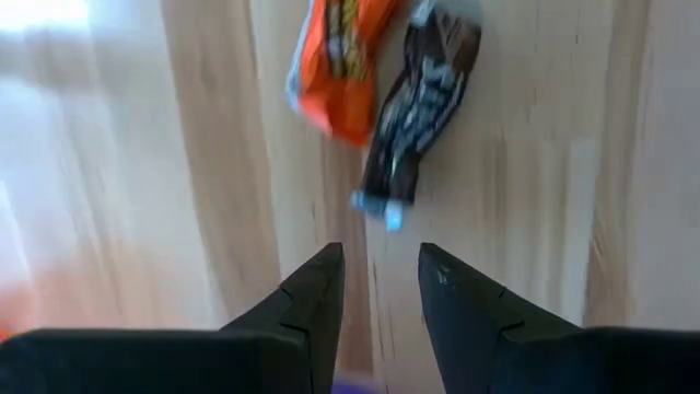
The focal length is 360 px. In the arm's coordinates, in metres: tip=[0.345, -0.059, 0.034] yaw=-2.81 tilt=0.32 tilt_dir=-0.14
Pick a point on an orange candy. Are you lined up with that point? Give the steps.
Orange candy: pixel (337, 66)
Where the gripper would land: (404, 227)
Error right in the image ≈ -0.024 m
Error up in the image ≈ 0.062 m
Image right, in the arm's axes = (cos(yaw), sin(yaw)) = (cos(-2.81), sin(-2.81)) = (-0.946, -0.326)
Image up, in the arm's axes = (-sin(yaw), cos(yaw)) = (0.326, -0.946)
Move = error right * image right + error up * image up = -0.024 * (-0.946, -0.326) + 0.062 * (0.326, -0.946) = (0.043, -0.051) m
Target = tip + move = (0.345, -0.059) + (0.043, -0.051) = (0.388, -0.110) m
Distance to move = sqrt(0.043^2 + (-0.051)^2) = 0.067 m
Lined up (within 0.02 m)? 0.067 >= 0.02, so no
